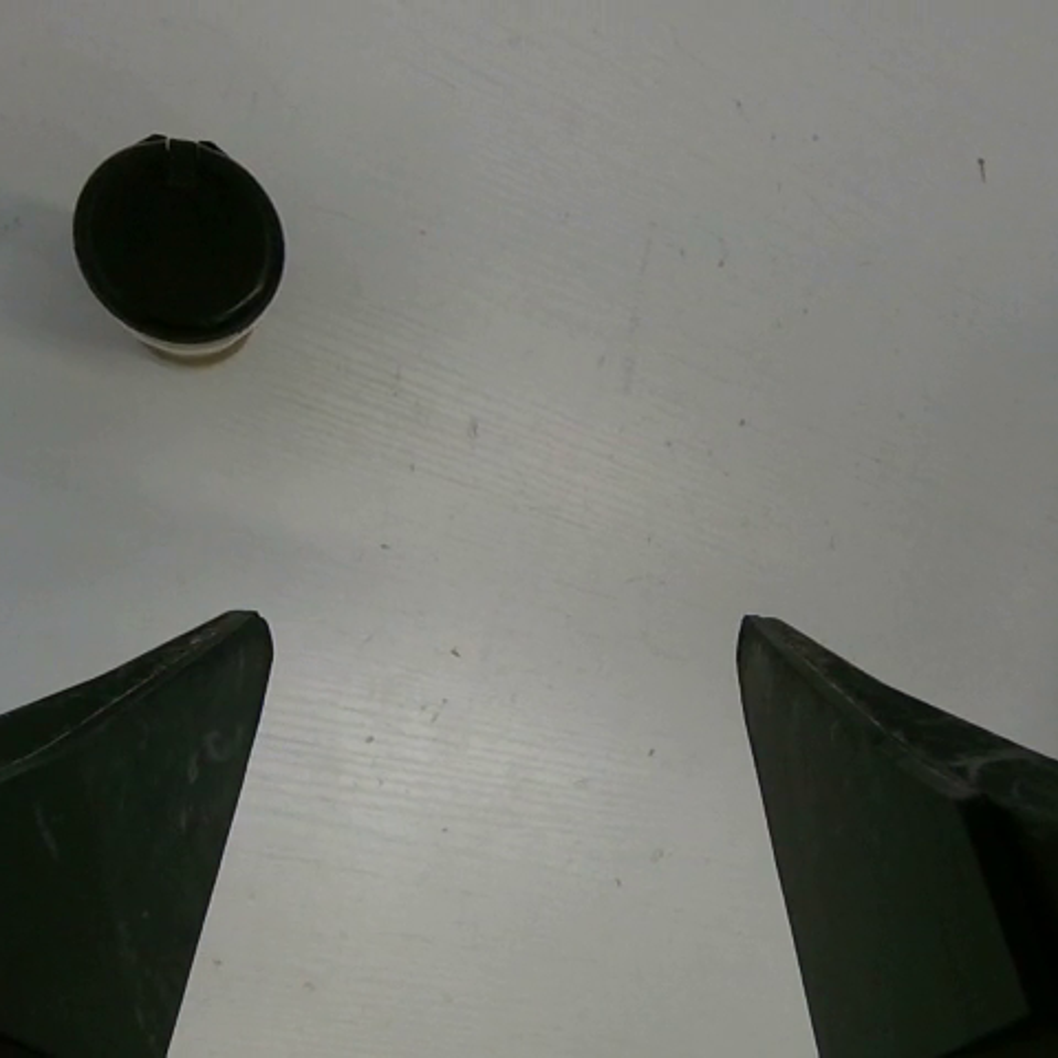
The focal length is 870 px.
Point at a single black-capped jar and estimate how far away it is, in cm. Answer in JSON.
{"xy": [177, 243], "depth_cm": 17.3}
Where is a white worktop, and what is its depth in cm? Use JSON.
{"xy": [724, 331], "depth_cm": 34.1}
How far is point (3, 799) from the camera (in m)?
0.077
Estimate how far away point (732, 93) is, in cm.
33.1
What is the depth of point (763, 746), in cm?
13.6
